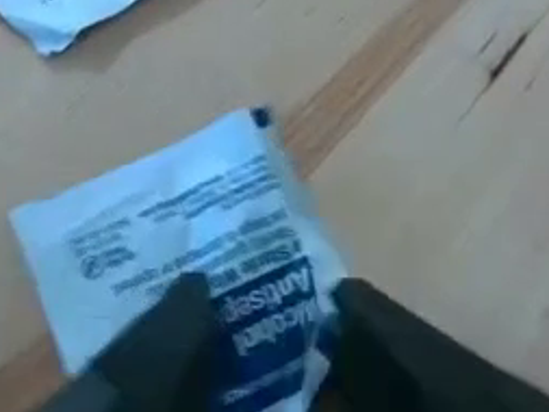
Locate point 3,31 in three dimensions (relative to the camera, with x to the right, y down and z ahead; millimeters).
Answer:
(-45, -29, 113)

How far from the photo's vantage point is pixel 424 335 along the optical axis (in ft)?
0.287

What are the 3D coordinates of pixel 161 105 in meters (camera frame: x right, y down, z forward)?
(-0.018, -0.016, 0.112)

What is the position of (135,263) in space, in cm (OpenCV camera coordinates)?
(-2.1, 0.9, 10.5)

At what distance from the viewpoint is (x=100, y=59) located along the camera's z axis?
4.46 inches

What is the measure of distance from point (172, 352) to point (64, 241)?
0.036 meters

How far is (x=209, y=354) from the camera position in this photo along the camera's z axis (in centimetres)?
9.1

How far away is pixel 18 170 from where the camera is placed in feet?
0.354

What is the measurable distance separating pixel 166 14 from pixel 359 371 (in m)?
0.065

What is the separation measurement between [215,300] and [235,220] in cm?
1.3

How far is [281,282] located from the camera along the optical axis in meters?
0.104

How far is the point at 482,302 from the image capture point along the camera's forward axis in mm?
107

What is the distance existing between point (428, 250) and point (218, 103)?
4.0cm

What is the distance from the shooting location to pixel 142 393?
68 millimetres

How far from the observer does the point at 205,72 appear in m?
0.114

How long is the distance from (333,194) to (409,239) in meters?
0.013

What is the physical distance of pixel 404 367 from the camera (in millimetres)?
79

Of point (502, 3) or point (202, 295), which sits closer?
point (202, 295)

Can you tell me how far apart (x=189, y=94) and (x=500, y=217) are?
52 millimetres
